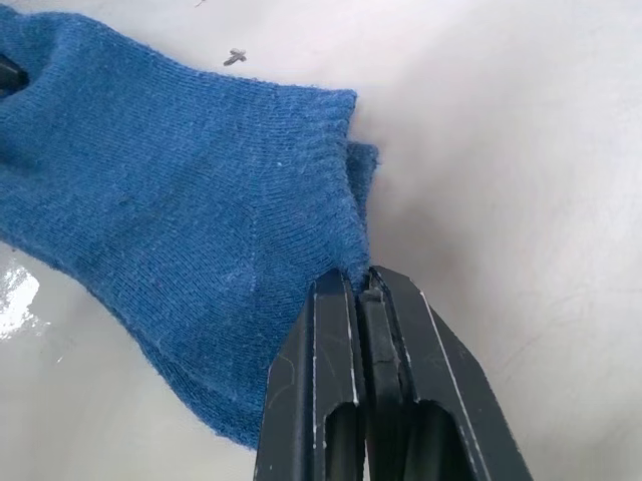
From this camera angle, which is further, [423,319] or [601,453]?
[601,453]

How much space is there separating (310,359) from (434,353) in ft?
0.066

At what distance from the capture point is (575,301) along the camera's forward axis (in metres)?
0.110

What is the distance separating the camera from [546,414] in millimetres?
102

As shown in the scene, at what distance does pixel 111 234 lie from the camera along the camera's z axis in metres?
0.112

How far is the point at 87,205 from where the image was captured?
0.117 metres

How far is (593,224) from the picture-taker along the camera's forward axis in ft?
0.382

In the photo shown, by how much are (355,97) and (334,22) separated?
59 mm

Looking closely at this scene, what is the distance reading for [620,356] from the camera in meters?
0.104

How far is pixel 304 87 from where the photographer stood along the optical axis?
116mm

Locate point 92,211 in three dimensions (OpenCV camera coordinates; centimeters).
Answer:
(-6.6, -0.9, 11.6)

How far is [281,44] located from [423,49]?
0.177 ft

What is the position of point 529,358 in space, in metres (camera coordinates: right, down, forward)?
(0.058, 0.032, 0.107)

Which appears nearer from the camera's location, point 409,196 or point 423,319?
point 423,319

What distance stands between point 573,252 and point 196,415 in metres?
0.116

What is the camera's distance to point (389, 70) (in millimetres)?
141

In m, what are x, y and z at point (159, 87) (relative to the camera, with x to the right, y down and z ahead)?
(-0.052, -0.051, 0.130)

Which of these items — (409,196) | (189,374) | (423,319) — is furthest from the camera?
(409,196)

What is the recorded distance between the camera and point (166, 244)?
0.110 meters

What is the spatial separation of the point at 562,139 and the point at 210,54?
0.433ft

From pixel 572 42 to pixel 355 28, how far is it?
0.076 meters

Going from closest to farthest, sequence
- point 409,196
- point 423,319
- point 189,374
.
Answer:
point 423,319 < point 189,374 < point 409,196
